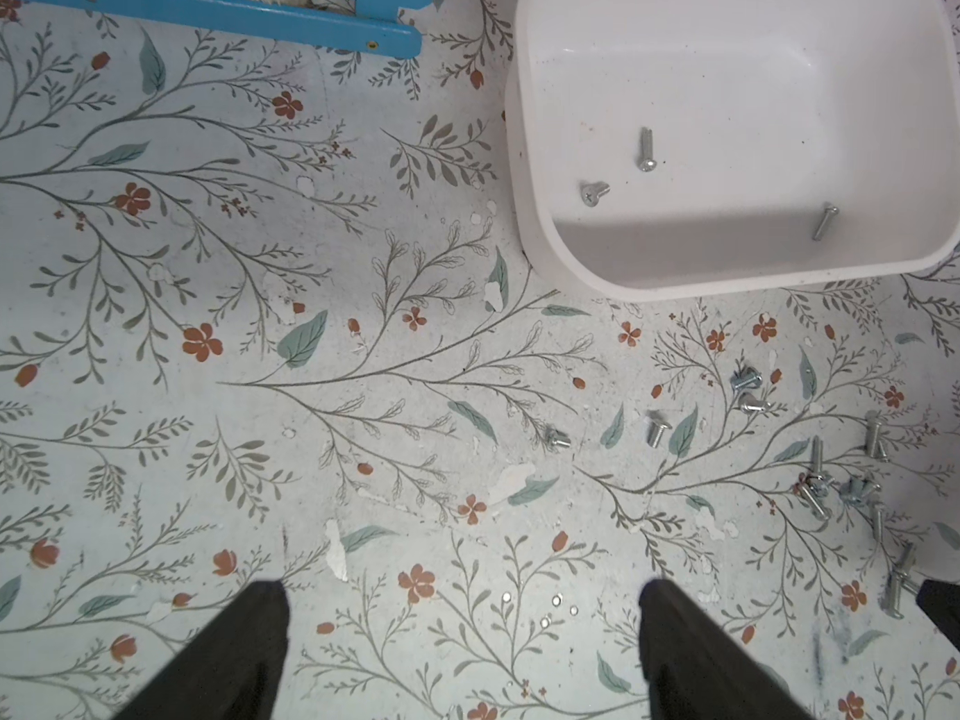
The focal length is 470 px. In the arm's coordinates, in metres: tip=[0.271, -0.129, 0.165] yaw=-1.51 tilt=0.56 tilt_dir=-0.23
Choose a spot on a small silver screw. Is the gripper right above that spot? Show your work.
Small silver screw: at (647, 163)
Spot straight below the gripper: (421, 462)
Gap right in the picture ≈ 0.131 m
Gap up in the picture ≈ 0.160 m
Picture right, in the arm's axes = (cos(yaw), sin(yaw)) = (cos(-1.51), sin(-1.51)) = (0.061, -0.998)
Picture up, in the arm's axes = (-sin(yaw), cos(yaw)) = (0.998, 0.061)
Move = gap right × picture right + gap up × picture up = 0.131 × (0.061, -0.998) + 0.160 × (0.998, 0.061) = (0.168, -0.121) m
Goal = tip + move = (0.271, -0.129) + (0.168, -0.121) = (0.439, -0.250) m
Distance to move = √(0.168² + (-0.121)²) = 0.207 m
Lined up (within 0.02 m)? 0.207 ≥ 0.02, so no
